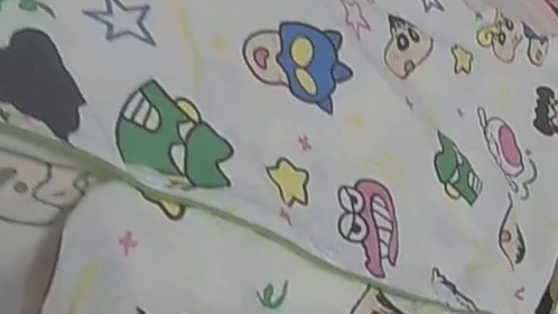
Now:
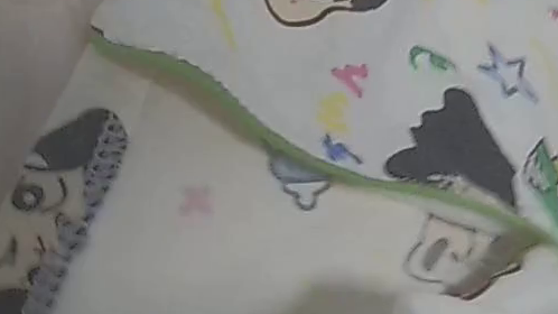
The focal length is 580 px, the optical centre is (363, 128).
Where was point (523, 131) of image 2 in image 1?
[122, 71]
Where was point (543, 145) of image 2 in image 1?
[154, 86]
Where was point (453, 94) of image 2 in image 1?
[25, 34]
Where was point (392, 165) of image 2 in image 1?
out of view
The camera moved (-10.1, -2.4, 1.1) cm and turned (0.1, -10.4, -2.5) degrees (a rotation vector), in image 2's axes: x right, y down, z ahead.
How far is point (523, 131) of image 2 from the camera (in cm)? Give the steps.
Match in image 1: (122, 71)
Lens distortion: too large to triangulate
Estimated depth ≈ 19.7 cm
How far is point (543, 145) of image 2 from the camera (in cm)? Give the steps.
Match in image 1: (154, 86)
Lens distortion: too large to triangulate
Estimated depth ≈ 20.5 cm
